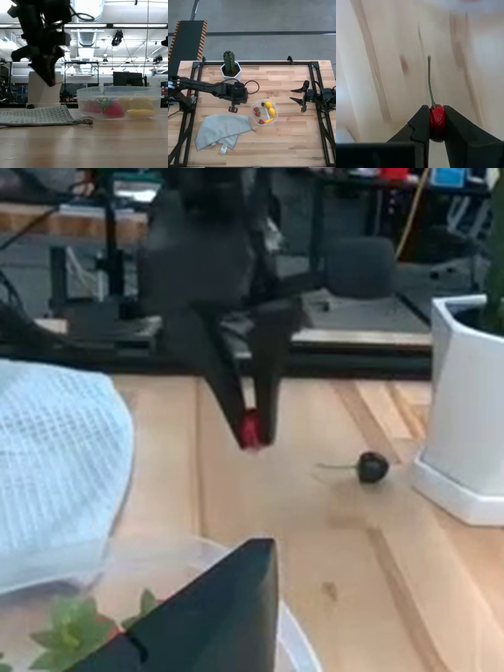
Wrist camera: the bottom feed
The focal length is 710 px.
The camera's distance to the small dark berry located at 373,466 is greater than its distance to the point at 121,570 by 11.5 centimeters.
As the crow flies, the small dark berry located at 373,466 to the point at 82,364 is 32.5 centimeters.
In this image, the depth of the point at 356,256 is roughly 38.4 centimeters.
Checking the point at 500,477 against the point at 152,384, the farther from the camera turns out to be the point at 152,384.
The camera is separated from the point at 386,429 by 60.5 centimeters.
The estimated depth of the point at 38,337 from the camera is 71.3 centimeters.
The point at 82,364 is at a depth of 70.8 centimeters.
